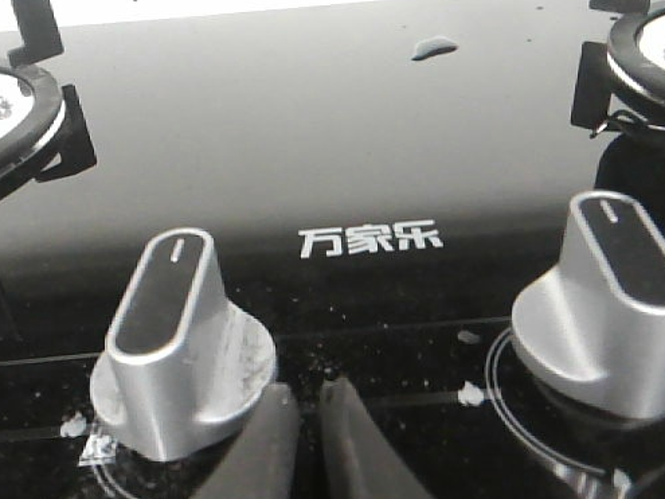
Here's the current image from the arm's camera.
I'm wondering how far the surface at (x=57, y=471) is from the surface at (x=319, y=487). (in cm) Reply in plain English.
About 8.6 centimeters apart.
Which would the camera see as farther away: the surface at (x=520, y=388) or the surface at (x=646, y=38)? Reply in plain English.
I'd go with the surface at (x=646, y=38).
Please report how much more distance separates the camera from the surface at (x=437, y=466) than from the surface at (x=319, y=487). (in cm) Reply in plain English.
My estimate is 5.1 centimeters.
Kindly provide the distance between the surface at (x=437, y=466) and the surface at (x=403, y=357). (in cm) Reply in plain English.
The distance is about 3.5 centimeters.
